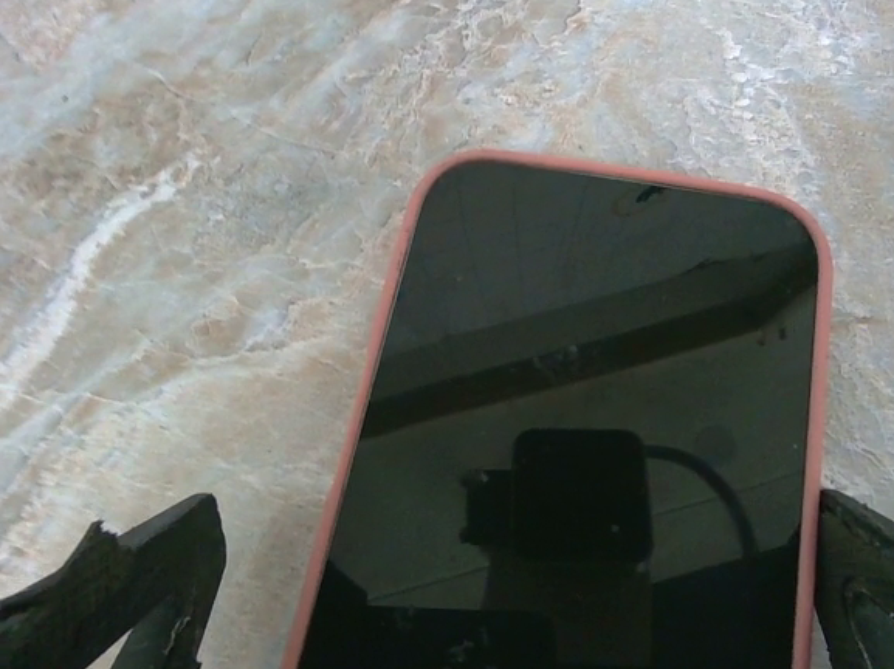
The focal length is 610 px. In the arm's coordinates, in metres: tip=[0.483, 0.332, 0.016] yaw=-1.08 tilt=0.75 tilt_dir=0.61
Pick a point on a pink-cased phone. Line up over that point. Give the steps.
Pink-cased phone: at (581, 431)
Where the gripper would land: (514, 528)
Offset right in the image ≈ 0.011 m
Offset up in the image ≈ 0.014 m
Image right, in the arm's axes = (cos(yaw), sin(yaw)) = (cos(-1.08), sin(-1.08)) = (0.471, -0.882)
Image up, in the arm's axes = (-sin(yaw), cos(yaw)) = (0.882, 0.471)
Move = offset right × image right + offset up × image up = 0.011 × (0.471, -0.882) + 0.014 × (0.882, 0.471) = (0.018, -0.003) m
Target = tip + move = (0.483, 0.332) + (0.018, -0.003) = (0.501, 0.329) m
Length of the move = √(0.018² + (-0.003)²) = 0.018 m
Lined up before the move (within 0.02 m)? 0.018 < 0.02, so yes
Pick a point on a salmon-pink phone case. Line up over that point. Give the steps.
Salmon-pink phone case: at (397, 400)
Where the gripper would land: (514, 528)
Offset right in the image ≈ -0.019 m
Offset up in the image ≈ 0.020 m
Image right, in the arm's axes = (cos(yaw), sin(yaw)) = (cos(-1.08), sin(-1.08)) = (0.471, -0.882)
Image up, in the arm's axes = (-sin(yaw), cos(yaw)) = (0.882, 0.471)
Move = offset right × image right + offset up × image up = -0.019 × (0.471, -0.882) + 0.020 × (0.882, 0.471) = (0.009, 0.026) m
Target = tip + move = (0.483, 0.332) + (0.009, 0.026) = (0.492, 0.358) m
Length of the move = √(0.009² + 0.026²) = 0.028 m
Lined up before the move (within 0.02 m)? 0.028 ≥ 0.02, so no
